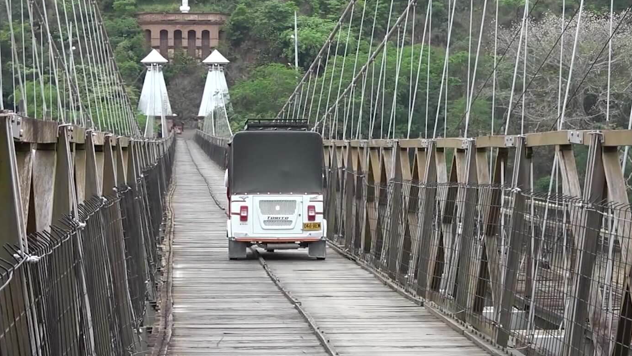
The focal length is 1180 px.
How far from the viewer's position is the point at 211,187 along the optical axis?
38722 millimetres

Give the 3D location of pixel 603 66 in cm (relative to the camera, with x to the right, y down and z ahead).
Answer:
(803, -312, 3275)

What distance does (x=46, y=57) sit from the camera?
120 feet

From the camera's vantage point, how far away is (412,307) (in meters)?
11.7

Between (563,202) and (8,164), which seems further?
(563,202)

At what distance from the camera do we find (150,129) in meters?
66.8

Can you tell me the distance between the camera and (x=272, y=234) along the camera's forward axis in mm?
17255

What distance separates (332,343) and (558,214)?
2353 millimetres

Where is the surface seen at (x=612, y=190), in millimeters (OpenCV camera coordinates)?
(1606, 68, 6336)

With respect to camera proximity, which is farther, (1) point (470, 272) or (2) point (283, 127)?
(2) point (283, 127)

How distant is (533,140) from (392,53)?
101 feet

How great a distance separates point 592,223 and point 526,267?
5.54 feet

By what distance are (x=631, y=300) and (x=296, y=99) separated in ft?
153

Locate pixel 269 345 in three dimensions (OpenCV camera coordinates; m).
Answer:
(-0.36, 1.32, 9.28)

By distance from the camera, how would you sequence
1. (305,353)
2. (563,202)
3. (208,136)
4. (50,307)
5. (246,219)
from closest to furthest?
(50,307) < (563,202) < (305,353) < (246,219) < (208,136)

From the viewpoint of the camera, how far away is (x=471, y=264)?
9.60 metres

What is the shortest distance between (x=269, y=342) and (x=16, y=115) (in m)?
5.21

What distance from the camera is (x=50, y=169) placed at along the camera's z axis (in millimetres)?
5826

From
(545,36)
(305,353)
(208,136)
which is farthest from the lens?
(208,136)

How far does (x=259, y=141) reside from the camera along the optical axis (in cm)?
1740

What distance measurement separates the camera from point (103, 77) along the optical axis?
35.5m

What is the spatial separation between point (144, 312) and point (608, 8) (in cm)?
3411

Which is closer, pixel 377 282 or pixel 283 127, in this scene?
pixel 377 282
